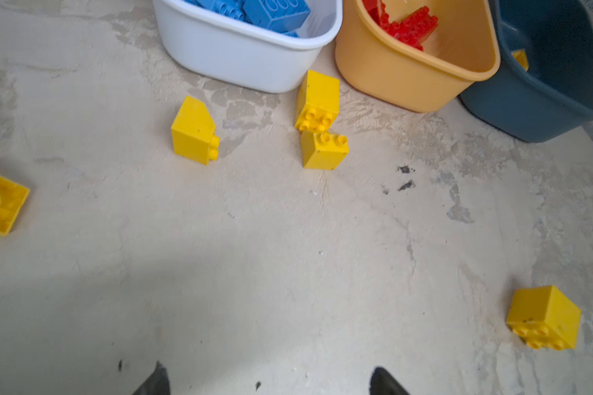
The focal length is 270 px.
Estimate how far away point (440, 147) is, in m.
0.304
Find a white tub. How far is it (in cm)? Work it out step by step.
Position in the image: (259, 59)
Edges: (163, 44), (326, 44)
Span in the image = 326 - 163 = 163 px
Physical span ≈ 13.8 cm
Depth = focal length · physical span / span in the image = 270 · 13.8 / 163 = 22.9 cm
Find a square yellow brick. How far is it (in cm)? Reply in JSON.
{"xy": [543, 318], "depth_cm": 22.4}
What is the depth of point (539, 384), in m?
0.238
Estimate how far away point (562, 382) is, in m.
0.244
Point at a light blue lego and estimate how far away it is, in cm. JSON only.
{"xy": [274, 12], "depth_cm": 24.8}
